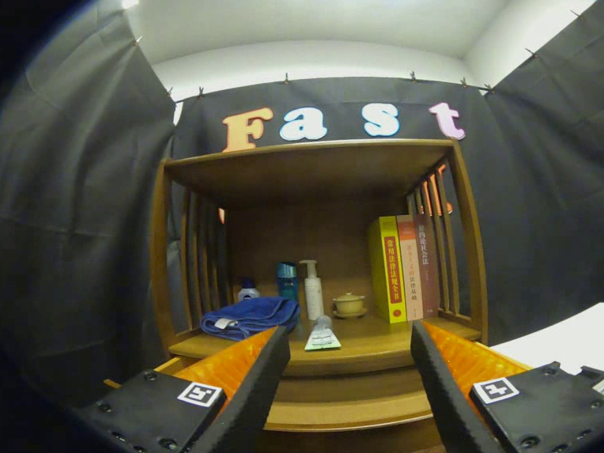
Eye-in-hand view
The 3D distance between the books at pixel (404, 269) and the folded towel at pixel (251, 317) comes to 0.36 metres.
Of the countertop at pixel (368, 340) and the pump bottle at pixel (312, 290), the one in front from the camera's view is the countertop.
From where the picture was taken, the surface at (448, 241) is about 0.48 metres away.
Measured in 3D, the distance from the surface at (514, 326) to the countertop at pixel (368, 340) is 1.07 metres.
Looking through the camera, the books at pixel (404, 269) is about 0.52 metres away.
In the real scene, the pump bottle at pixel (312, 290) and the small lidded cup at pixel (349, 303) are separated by 0.11 metres, point to point.
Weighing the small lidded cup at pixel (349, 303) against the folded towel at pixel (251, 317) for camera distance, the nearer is the folded towel.
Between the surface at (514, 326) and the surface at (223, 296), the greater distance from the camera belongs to the surface at (514, 326).
